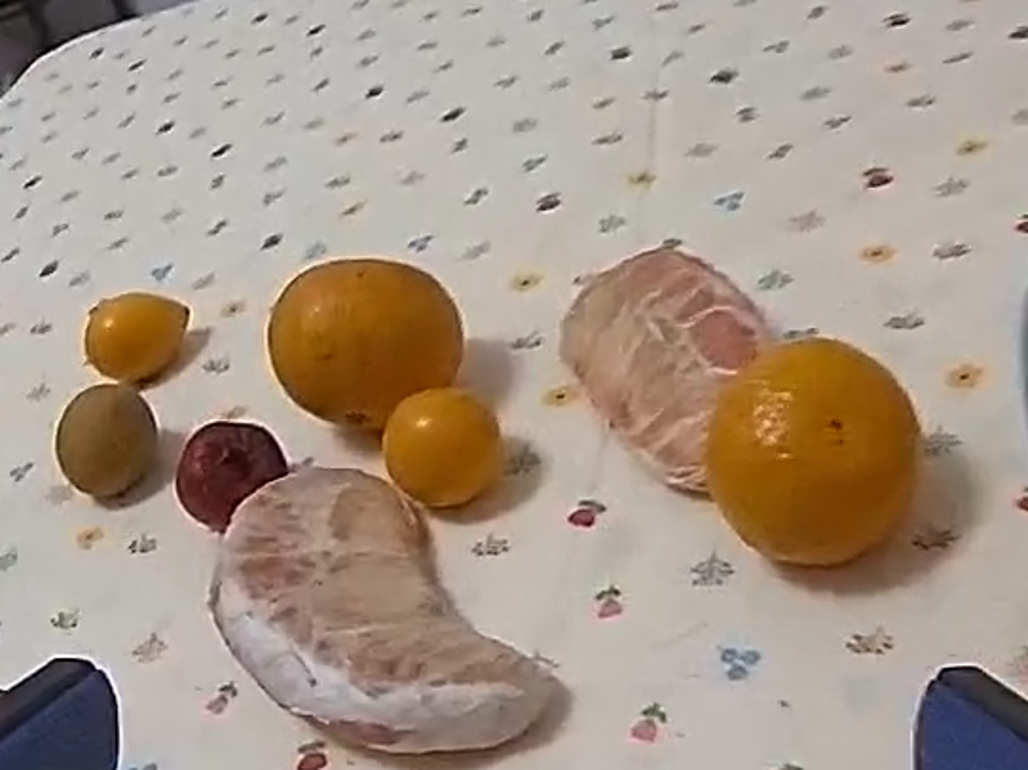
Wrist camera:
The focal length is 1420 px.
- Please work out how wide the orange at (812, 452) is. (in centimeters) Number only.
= 3.7
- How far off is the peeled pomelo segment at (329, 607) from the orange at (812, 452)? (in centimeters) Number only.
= 9.4
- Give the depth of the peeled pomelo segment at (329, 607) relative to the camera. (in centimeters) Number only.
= 26.0
